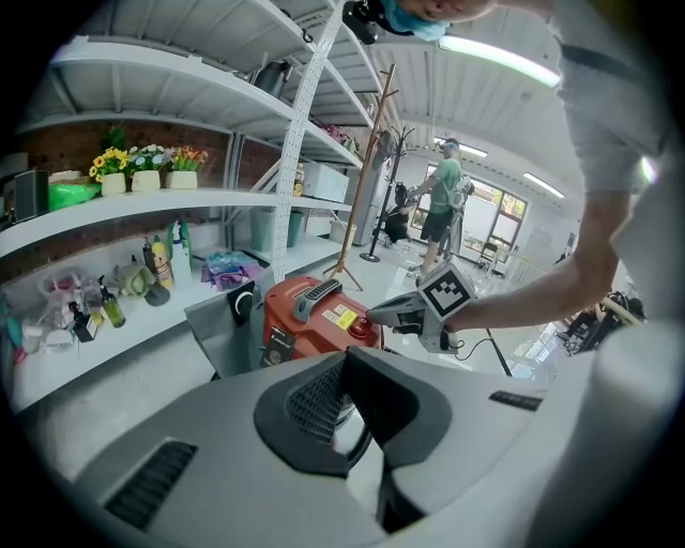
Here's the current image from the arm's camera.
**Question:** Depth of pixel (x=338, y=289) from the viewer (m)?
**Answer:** About 0.39 metres.

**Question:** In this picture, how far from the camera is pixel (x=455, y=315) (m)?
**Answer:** About 0.24 metres.

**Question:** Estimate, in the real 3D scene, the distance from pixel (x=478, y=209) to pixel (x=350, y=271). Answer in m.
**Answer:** About 5.28 metres.

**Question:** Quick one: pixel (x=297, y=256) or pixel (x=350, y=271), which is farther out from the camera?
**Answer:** Pixel (x=350, y=271).

